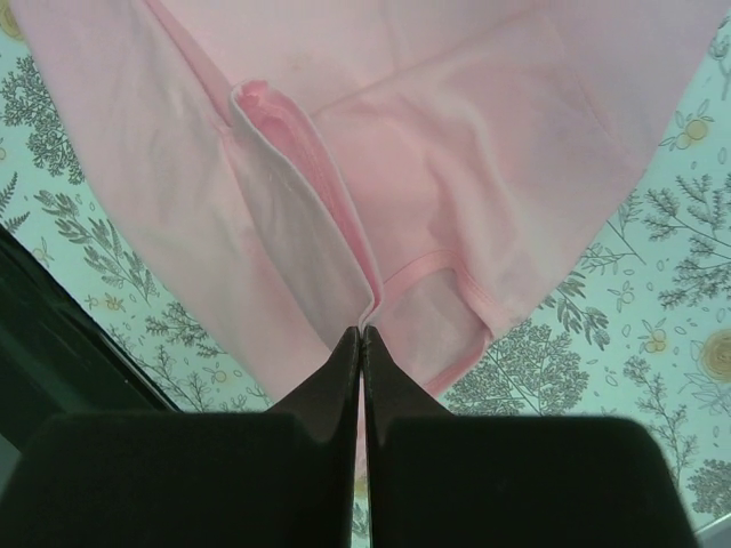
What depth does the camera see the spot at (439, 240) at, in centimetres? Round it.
31
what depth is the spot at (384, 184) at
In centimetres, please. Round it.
30
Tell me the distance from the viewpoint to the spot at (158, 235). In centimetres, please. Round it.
30
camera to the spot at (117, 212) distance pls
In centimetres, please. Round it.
30
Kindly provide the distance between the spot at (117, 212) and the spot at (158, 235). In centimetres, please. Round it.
3
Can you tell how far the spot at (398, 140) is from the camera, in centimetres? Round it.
29
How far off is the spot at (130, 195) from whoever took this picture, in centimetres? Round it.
30
